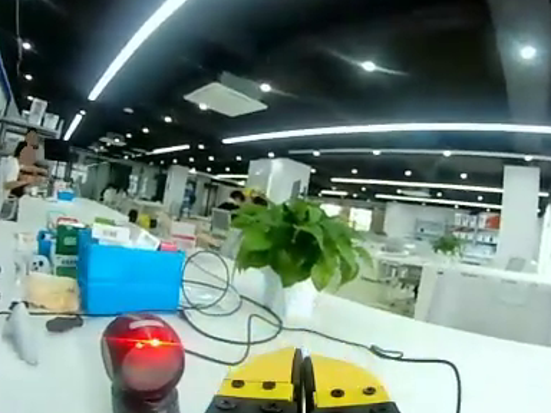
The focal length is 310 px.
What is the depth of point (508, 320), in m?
0.76
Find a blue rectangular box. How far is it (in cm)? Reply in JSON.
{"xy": [122, 278], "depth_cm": 49.7}
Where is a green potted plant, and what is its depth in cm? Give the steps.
Location: (304, 250)
Endpoints: (259, 205), (325, 286)
Size in pixels = sqrt((325 - 259)^2 + (286 - 205)^2) = 104 px
Physical size ≈ 24.8 cm
Distance from the camera = focal length * physical size / size in pixels = 310 * 24.8 / 104 = 73.9 cm
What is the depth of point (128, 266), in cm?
50.8
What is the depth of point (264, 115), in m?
4.62
